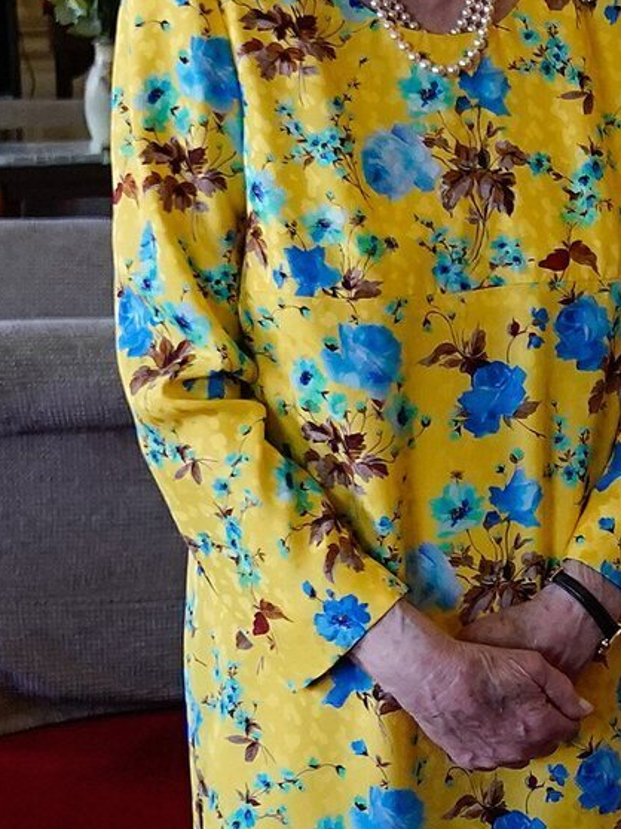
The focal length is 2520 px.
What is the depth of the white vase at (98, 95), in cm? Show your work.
Edge pixels: (100, 38), (96, 152)
Real span ≈ 26.1 cm
Apparent span = sqrt((100 - 96)^2 + (152 - 38)^2) = 114 px
Distance = focal length * real span / apparent span = 2520 * 26.1 / 114 = 576.9 cm
